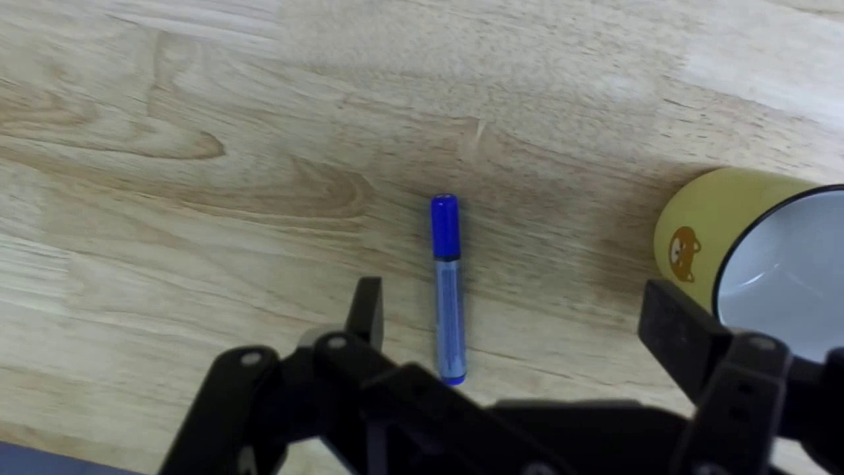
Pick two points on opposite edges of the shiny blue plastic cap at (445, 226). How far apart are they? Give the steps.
Actual size ≈ 3.9 cm
Opposite edges: (443, 194), (447, 258)
Size in the image = sqrt((447 - 443)^2 + (258 - 194)^2) = 64 px
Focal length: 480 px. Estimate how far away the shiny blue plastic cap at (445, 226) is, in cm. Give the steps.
Depth = focal length * actual size / size in the image = 480 * 3.9 / 64 = 29.2 cm
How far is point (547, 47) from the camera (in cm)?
27.6
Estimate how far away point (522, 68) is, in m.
0.279
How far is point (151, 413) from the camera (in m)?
0.357
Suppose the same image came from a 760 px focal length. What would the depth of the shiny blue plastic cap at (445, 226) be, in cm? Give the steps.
Depth = focal length * actual size / size in the image = 760 * 3.9 / 64 = 46.3 cm
